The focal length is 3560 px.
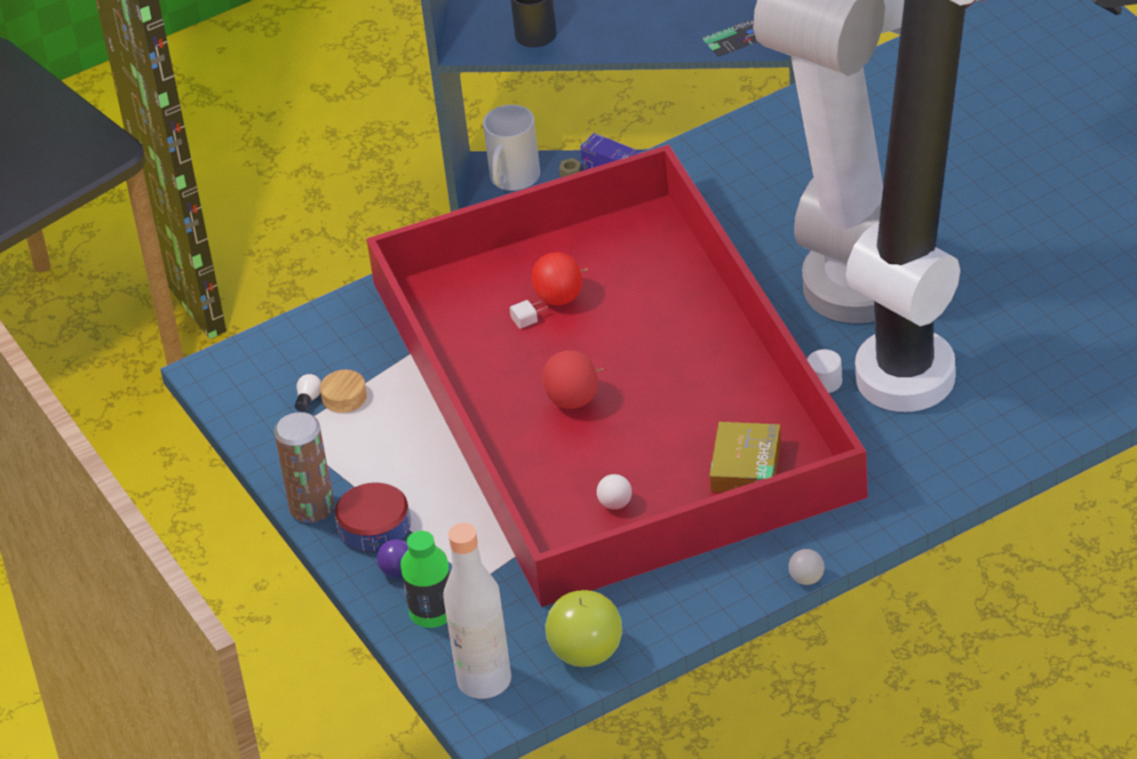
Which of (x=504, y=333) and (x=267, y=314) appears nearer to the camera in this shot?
(x=504, y=333)

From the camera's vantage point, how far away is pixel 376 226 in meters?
5.725

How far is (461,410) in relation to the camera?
4127mm

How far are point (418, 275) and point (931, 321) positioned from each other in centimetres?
68.5

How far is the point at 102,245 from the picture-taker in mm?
5747

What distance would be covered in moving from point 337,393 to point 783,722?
982mm

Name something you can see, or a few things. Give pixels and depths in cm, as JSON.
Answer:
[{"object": "can", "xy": [304, 467], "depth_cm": 405.3}]

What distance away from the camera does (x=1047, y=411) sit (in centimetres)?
415.1

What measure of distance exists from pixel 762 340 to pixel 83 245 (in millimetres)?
1807

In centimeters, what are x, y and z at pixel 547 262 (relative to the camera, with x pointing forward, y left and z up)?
(431.2, 2.5, 14.1)

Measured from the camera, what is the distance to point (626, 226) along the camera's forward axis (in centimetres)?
444.6

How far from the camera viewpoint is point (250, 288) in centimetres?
564.2

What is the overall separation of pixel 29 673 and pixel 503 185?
117.0 cm

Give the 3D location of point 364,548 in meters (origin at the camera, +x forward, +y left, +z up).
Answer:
(4.070, 0.233, -0.193)

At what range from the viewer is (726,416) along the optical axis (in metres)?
4.185

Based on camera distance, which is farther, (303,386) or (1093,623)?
(1093,623)

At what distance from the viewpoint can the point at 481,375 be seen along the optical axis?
4271 millimetres

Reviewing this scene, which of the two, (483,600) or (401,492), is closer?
(483,600)
